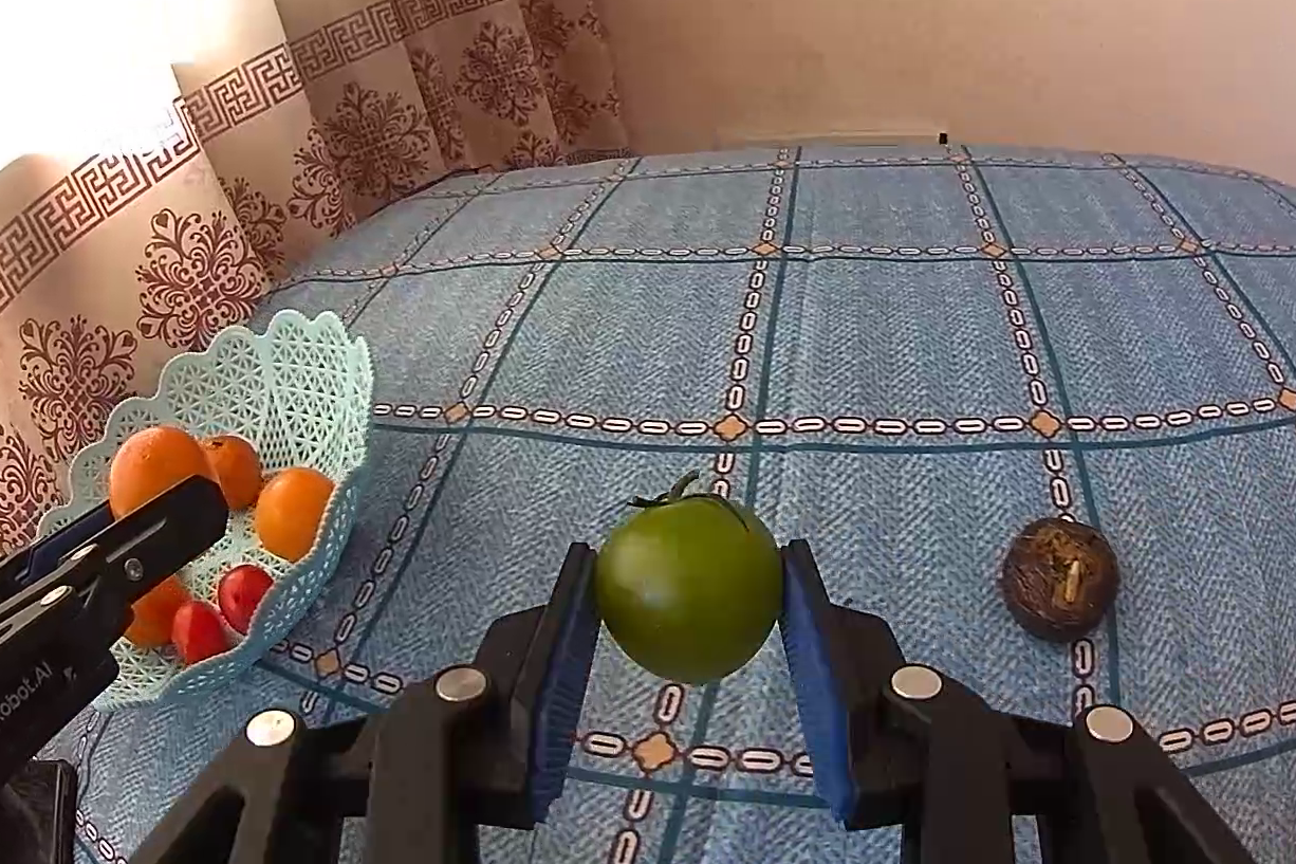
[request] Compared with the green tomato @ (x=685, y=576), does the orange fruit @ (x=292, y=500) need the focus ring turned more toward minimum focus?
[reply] no
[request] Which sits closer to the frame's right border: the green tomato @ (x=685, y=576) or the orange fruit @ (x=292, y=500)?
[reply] the green tomato
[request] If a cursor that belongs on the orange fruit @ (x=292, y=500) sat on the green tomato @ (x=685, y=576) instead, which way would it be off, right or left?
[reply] right
